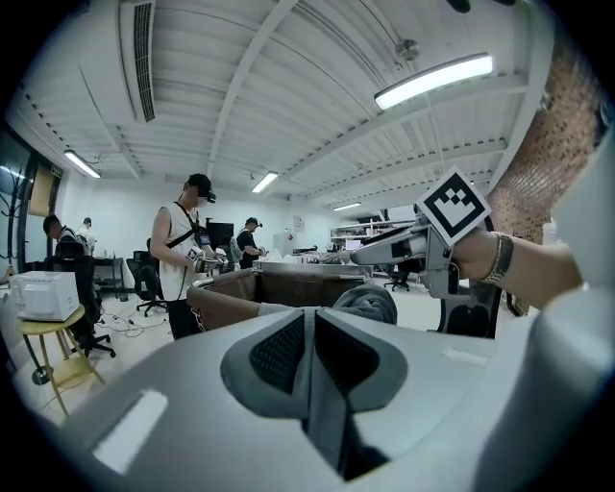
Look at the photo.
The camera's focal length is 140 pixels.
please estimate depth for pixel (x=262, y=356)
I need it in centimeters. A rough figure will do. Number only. 6
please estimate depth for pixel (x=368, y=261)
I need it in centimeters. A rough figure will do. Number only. 17
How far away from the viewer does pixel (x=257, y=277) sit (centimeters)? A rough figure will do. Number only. 47
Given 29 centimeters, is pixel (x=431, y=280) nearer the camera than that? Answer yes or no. yes
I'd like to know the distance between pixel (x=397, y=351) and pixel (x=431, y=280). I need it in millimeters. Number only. 135
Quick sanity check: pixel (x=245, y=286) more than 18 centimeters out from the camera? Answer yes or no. yes
